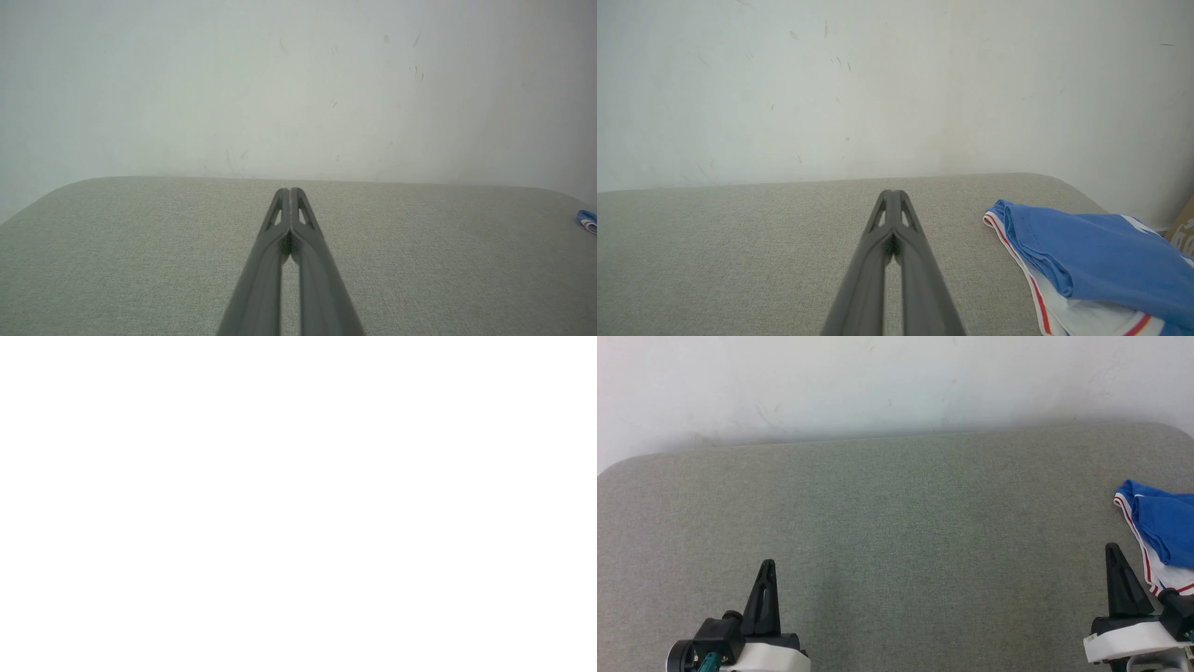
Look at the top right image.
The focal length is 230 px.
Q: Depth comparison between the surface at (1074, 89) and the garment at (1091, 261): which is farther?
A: surface at (1074, 89)
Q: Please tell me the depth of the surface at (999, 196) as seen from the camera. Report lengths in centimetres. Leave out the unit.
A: 36.7
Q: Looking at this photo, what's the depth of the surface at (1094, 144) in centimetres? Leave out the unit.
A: 52.4
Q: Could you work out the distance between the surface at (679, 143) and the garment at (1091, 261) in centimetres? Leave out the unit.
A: 79.0
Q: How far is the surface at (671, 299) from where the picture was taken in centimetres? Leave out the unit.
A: 21.3
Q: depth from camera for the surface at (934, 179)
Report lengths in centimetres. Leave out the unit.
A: 42.3
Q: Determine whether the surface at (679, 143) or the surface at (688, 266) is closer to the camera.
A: surface at (688, 266)
